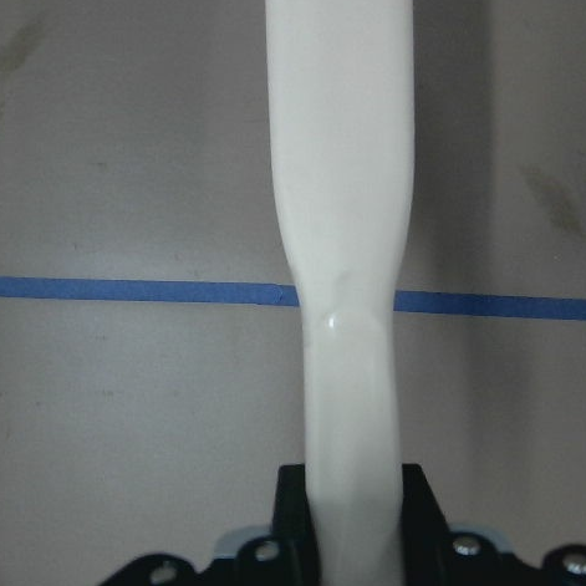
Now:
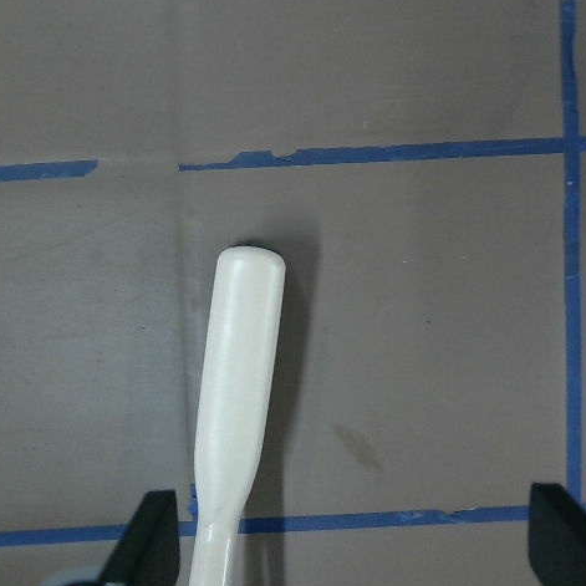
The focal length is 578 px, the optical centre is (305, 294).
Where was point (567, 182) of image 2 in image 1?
out of view
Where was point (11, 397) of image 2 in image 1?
[76, 89]
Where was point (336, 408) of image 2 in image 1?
[531, 142]
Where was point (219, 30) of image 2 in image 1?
out of view
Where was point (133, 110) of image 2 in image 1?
out of view
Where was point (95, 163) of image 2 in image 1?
out of view
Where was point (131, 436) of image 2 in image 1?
[236, 158]
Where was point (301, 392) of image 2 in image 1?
[484, 115]
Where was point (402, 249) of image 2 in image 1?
out of view
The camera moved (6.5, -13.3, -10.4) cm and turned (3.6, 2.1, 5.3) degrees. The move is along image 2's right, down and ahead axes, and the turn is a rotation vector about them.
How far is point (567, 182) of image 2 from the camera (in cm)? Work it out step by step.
Same point in image 1: out of view, so can't triangulate
Depth by eye ≈ 36.1 cm
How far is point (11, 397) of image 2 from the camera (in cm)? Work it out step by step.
Same point in image 1: (76, 89)
Lens distortion: small
With the camera's turn undone = (76, 89) rotated by (-3.6, -2.1, -5.3) degrees = (39, 149)
Parallax in y = 149 - 397 = -248 px
Pixels from centre = 149 - 294 = -145 px
Depth = (focal length * move down - pixels from centre * move ahead) / parallax = (578 * (-13.3) - (-145) * (-10.4)) / (-248) = (-7687.4 - 1508) / (-248) = -9195.4 / (-248) = 37.1 cm
